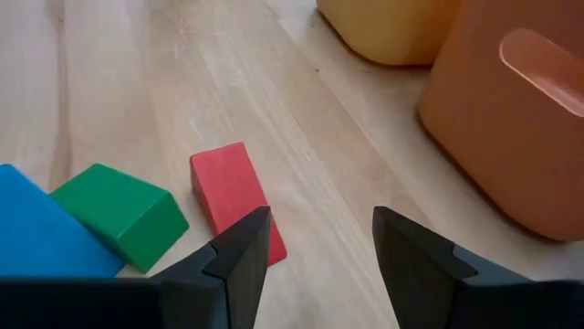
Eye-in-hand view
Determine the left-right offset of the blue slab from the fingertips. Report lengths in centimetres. To be in line with the blue slab, the fingertips should slide 11.0 centimeters left.
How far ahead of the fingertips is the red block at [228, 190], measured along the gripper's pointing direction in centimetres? Counting only the direction the gripper points, the red block at [228, 190] is ahead of the jaw tips by 3.9 centimeters.
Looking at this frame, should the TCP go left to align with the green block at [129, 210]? yes
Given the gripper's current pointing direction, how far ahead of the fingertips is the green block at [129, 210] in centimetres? The green block at [129, 210] lies ahead of the gripper tips, along the gripper axis, by 1.7 centimeters.
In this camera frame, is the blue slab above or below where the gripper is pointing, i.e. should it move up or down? To face the blue slab head-on, the arm should shift in its camera frame down.
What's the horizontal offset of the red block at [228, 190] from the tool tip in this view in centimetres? The left-right offset of the red block at [228, 190] with respect to the end effector is 4.4 centimeters left.
